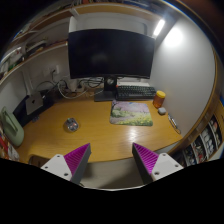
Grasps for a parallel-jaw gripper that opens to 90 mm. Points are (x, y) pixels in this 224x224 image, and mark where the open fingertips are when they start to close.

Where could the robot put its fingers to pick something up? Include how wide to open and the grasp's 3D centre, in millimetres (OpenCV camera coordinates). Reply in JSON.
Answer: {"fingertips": [[66, 128], [78, 122]], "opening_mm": 81, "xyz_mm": [-221, 76, 448]}

